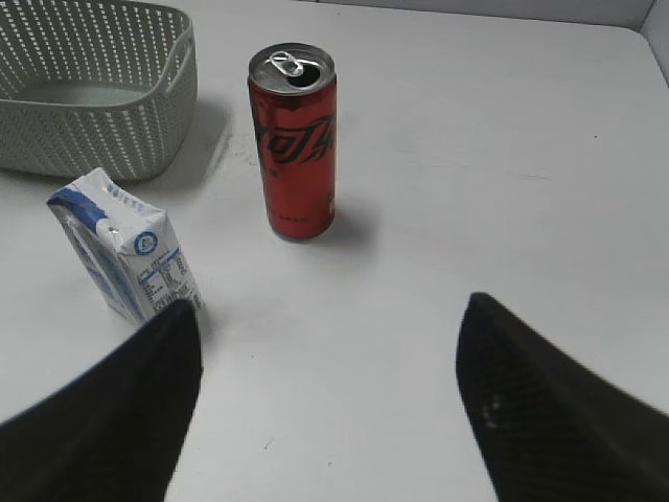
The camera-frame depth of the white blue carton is 271 mm.
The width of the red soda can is 51 mm.
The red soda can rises 142 mm from the work surface.
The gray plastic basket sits 523 mm from the camera.
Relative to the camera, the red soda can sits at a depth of 298 mm.
